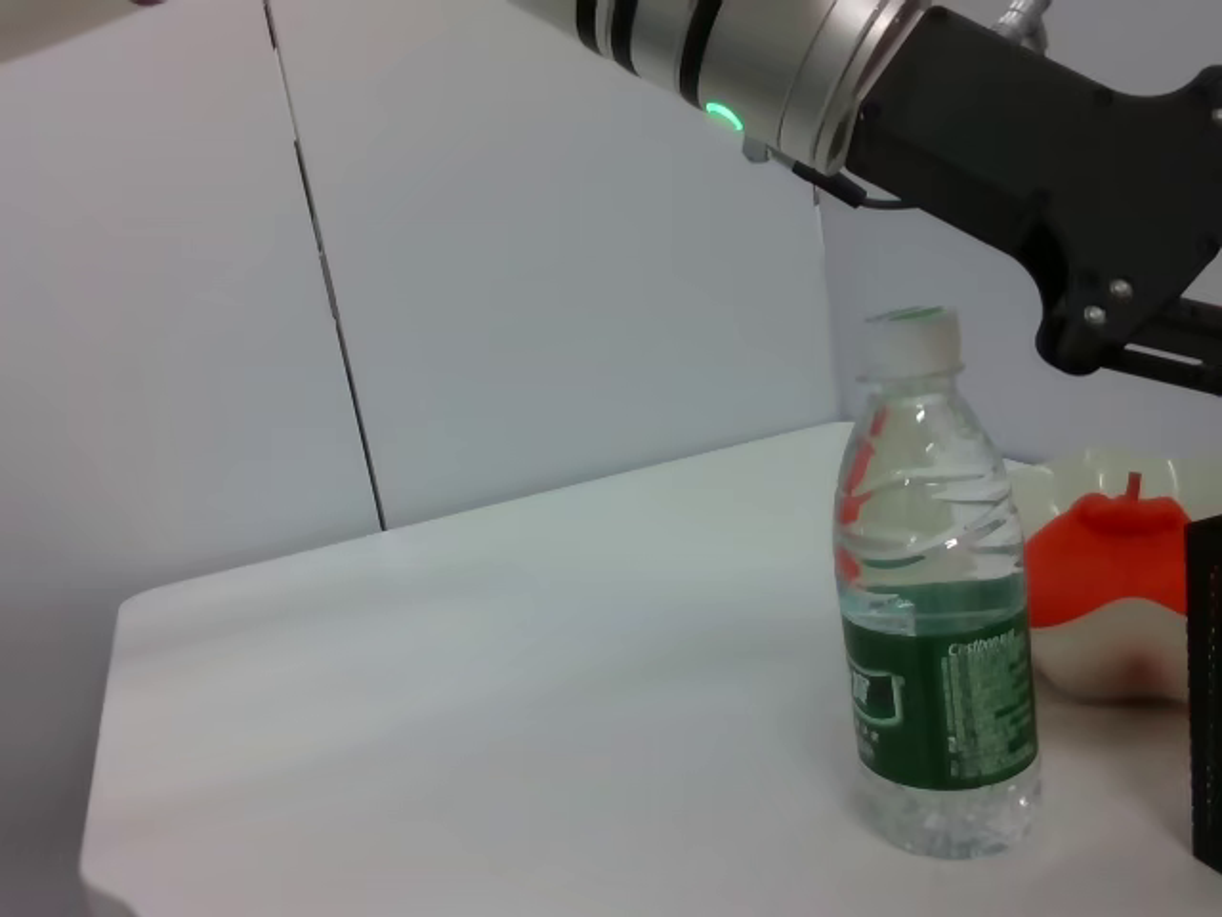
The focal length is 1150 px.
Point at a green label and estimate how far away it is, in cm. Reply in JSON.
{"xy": [944, 705], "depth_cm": 37.4}
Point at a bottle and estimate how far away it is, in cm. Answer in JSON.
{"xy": [930, 581], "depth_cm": 36.6}
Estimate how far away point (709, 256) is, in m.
0.943
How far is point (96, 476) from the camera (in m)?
0.825
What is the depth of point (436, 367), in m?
0.892
